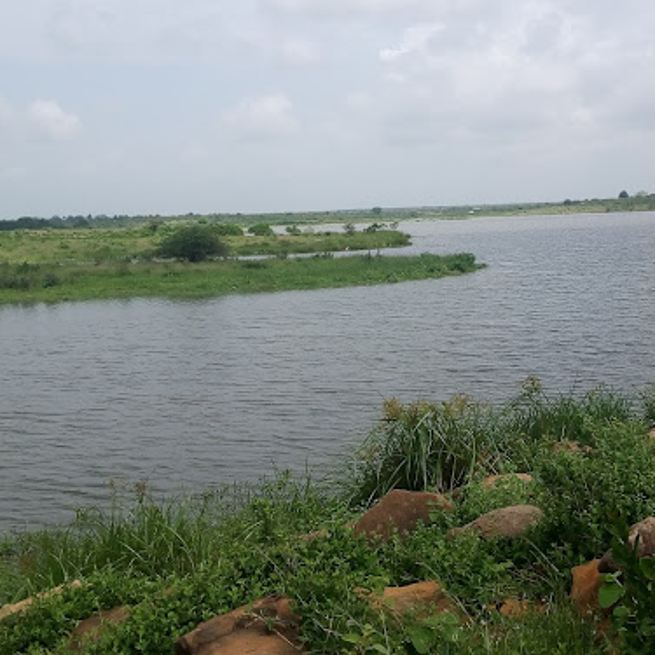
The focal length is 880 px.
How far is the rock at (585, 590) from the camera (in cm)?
420.5
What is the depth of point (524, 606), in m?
4.342
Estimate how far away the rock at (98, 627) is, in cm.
493.0
